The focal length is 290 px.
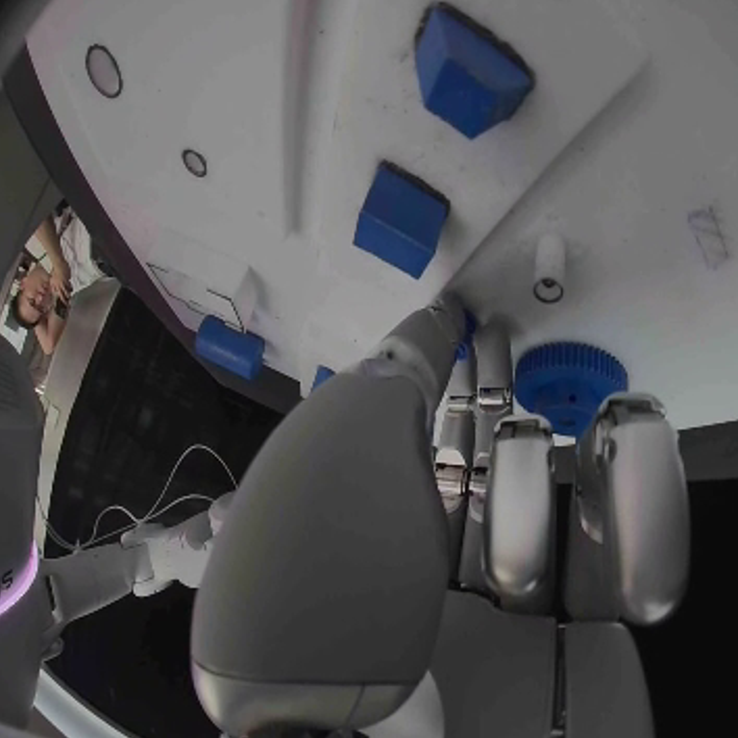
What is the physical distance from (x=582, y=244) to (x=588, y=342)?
0.04 metres

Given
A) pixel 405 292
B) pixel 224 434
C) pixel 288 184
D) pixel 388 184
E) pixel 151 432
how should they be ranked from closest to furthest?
1. pixel 388 184
2. pixel 288 184
3. pixel 405 292
4. pixel 151 432
5. pixel 224 434

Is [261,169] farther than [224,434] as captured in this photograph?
No

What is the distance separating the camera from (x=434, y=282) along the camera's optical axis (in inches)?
4.02

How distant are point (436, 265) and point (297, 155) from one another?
55 millimetres

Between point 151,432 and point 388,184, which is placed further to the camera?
point 151,432

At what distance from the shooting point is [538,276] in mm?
69

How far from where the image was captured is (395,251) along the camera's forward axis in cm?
7.1

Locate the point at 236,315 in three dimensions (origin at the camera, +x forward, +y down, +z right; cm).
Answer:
(16.6, -2.8, -8.1)

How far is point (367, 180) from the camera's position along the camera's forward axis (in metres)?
0.08

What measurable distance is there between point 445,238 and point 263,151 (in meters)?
0.06

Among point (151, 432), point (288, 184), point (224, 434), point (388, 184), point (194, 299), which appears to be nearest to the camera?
point (388, 184)

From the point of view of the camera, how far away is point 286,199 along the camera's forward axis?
96 millimetres

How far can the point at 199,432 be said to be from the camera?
3.995ft

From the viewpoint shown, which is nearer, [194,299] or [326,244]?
[326,244]

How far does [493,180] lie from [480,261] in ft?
0.11

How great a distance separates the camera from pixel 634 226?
53 mm

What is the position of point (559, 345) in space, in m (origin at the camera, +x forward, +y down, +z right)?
(0.103, -0.011, 0.080)

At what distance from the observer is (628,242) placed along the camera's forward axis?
0.06 metres

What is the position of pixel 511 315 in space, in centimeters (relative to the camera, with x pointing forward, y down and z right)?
(10.6, -1.9, 5.7)

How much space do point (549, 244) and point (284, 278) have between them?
12.3cm

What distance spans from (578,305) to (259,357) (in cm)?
23.5

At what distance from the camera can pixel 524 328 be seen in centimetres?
10.8
